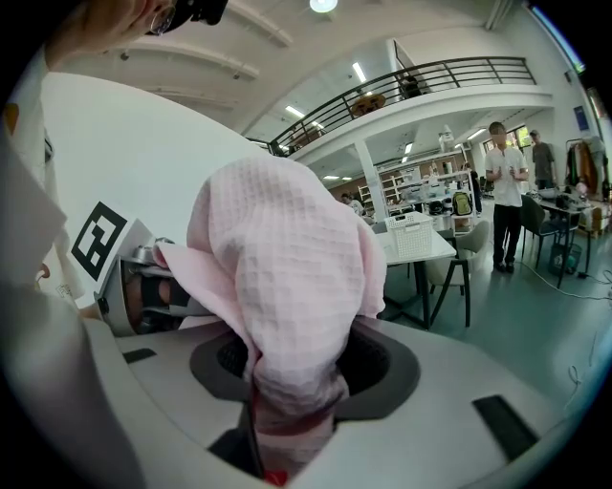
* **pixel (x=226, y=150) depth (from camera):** 1.27 m
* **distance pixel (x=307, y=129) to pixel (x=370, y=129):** 1.93 m
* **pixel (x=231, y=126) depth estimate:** 4.43 m
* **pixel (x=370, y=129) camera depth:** 2.45 m
